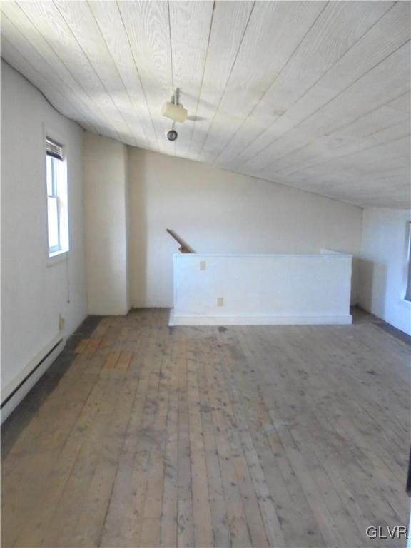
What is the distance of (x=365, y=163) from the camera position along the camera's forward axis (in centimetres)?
286

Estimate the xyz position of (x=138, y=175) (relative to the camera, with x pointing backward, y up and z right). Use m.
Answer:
(-5.29, 1.33, -0.91)

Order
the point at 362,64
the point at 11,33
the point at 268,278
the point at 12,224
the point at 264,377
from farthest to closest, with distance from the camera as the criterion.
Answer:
the point at 268,278, the point at 264,377, the point at 12,224, the point at 11,33, the point at 362,64

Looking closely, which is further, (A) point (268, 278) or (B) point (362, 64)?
(A) point (268, 278)

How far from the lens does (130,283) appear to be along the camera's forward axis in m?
5.44

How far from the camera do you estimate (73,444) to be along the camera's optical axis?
227 centimetres

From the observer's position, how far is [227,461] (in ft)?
7.06

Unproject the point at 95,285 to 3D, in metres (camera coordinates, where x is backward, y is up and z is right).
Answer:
(-5.06, -0.15, -1.42)

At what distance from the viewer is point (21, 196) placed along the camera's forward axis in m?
2.74

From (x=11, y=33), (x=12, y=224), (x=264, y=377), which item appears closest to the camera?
(x=11, y=33)

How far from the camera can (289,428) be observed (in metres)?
2.48

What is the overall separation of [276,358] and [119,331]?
1810 millimetres

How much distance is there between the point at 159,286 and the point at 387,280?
9.76 feet

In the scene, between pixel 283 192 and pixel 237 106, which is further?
pixel 283 192

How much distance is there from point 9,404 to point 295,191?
4.39 meters

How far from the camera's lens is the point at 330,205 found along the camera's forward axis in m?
5.56

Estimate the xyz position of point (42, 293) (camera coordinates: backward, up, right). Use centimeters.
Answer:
(-323, -16, -135)

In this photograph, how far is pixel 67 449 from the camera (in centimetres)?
222

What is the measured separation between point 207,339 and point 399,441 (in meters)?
2.21

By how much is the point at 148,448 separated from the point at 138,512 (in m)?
0.48

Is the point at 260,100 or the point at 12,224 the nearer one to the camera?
the point at 260,100

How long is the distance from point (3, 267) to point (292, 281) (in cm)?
327

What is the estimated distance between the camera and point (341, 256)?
475 centimetres
